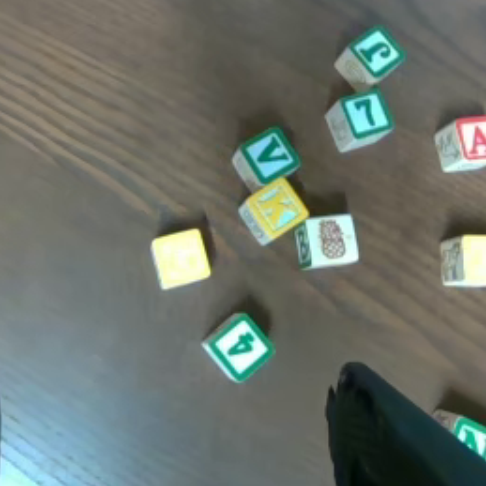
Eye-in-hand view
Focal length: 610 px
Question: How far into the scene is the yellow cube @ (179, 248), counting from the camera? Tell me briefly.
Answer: From where the picture was taken, the yellow cube @ (179, 248) is about 37.3 centimeters away.

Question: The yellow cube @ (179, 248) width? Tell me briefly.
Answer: For the yellow cube @ (179, 248), the width is 3.1 centimeters.

